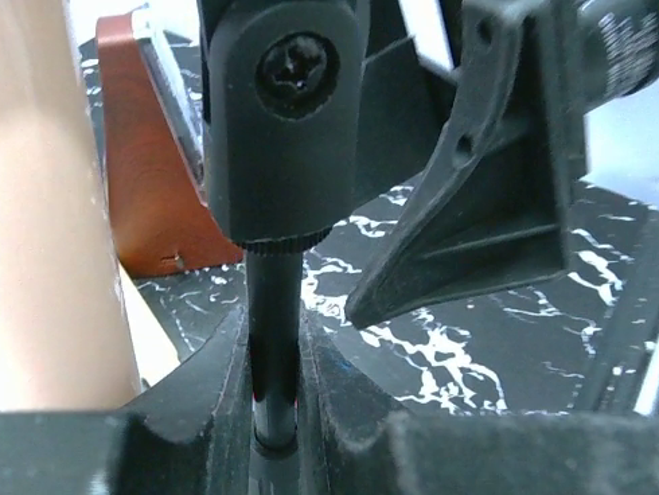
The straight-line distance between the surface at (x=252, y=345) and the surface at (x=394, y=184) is 16 centimetres.
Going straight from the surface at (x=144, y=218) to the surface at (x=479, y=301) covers 27 centimetres.
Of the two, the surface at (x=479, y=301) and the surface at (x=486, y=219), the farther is the surface at (x=479, y=301).
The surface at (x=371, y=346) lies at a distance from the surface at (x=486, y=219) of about 23 centimetres.
